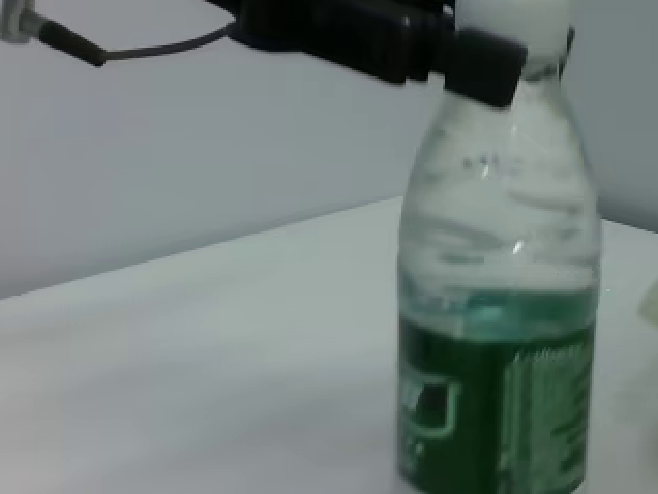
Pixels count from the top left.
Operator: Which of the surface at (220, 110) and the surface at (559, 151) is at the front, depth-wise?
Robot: surface at (559, 151)
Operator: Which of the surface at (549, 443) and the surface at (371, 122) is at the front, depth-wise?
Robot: surface at (549, 443)
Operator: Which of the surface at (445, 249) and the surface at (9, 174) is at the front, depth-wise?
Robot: surface at (445, 249)
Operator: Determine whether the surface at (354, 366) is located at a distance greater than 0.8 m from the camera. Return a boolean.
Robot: false
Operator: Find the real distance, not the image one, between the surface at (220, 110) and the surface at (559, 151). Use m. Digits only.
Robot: 0.512
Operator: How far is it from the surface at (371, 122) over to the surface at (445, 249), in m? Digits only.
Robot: 0.539
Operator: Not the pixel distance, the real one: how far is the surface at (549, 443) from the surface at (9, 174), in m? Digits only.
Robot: 0.529
